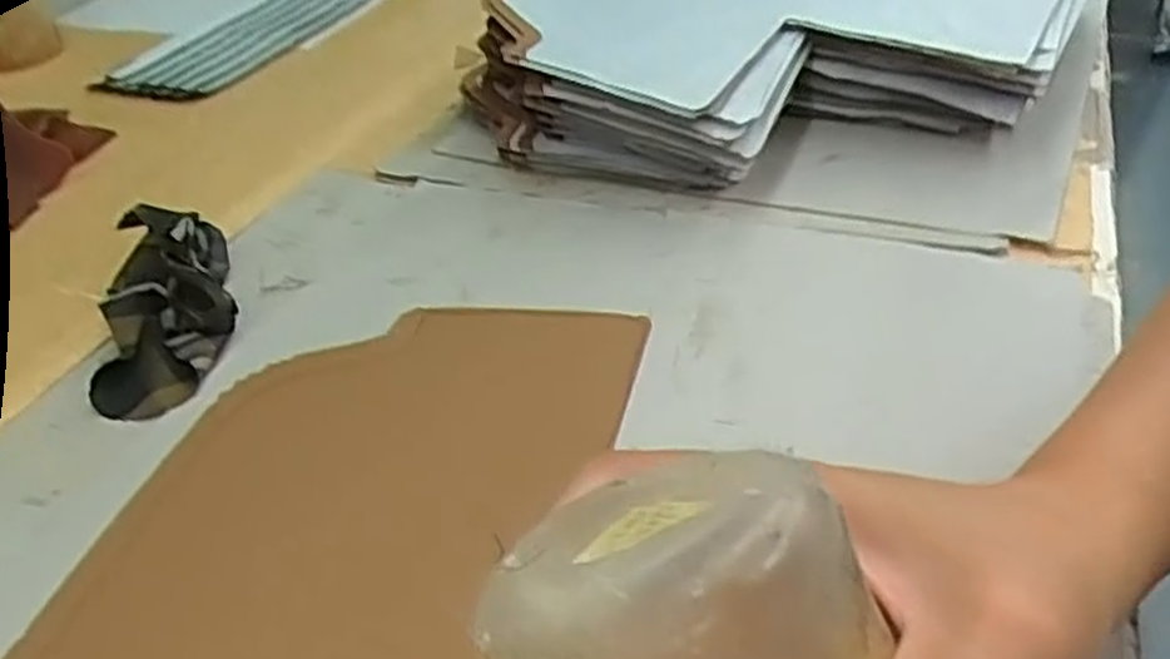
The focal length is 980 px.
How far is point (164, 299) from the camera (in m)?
0.457
